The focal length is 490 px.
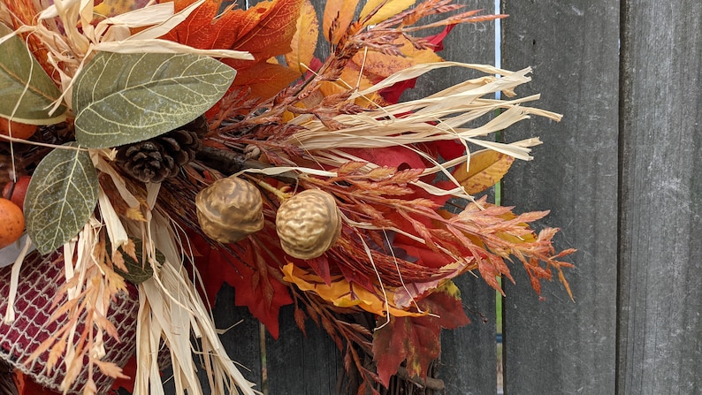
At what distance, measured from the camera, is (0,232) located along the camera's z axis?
0.38 metres

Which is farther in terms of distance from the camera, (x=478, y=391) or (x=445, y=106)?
(x=478, y=391)

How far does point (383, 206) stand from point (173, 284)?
22 cm

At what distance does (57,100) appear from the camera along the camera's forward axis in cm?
40

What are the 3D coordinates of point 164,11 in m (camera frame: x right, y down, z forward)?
(-0.14, -0.14, 0.38)

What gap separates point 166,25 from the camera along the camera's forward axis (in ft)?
1.27

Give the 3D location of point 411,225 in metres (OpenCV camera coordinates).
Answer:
(0.07, 0.03, 0.53)

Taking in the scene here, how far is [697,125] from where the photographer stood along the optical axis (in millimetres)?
761

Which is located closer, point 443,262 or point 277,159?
point 277,159

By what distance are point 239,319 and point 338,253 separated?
1.01 ft

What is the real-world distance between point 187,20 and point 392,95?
27 centimetres

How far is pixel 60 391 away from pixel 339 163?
1.08 ft

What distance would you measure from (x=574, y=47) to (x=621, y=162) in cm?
19

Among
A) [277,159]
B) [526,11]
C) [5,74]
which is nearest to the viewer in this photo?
[5,74]

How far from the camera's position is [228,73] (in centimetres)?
38

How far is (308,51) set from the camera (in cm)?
55

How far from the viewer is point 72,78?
409 millimetres

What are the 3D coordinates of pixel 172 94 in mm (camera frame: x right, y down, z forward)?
(-138, -79, 380)

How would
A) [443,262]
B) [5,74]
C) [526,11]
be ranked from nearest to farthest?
[5,74], [443,262], [526,11]

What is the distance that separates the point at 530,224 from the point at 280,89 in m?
0.45

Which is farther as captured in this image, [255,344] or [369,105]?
[255,344]

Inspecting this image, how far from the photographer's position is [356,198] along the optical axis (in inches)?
18.1

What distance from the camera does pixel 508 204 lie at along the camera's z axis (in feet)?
2.48
